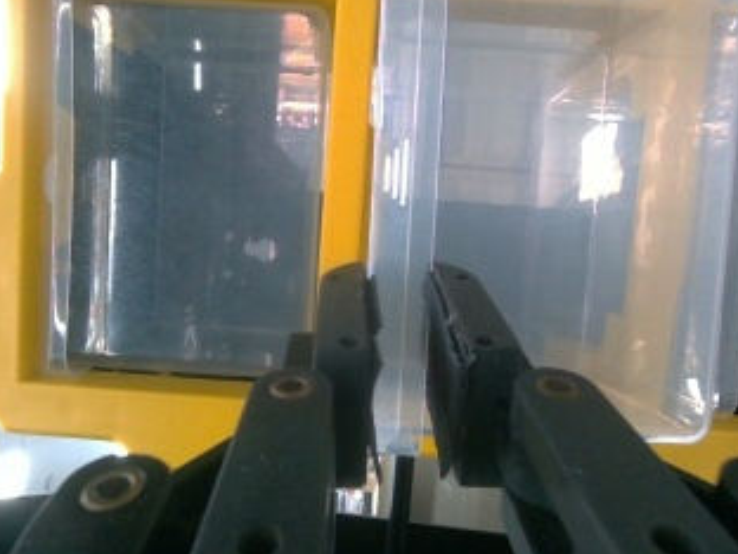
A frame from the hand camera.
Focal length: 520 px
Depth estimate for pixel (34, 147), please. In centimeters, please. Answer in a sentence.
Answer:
Relative to the camera, pixel (34, 147) sits at a depth of 13.8 cm.
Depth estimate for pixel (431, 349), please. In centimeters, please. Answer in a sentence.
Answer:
Relative to the camera, pixel (431, 349) sits at a depth of 9.5 cm.
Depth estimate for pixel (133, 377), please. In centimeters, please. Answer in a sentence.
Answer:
Relative to the camera, pixel (133, 377) sits at a depth of 15.1 cm.
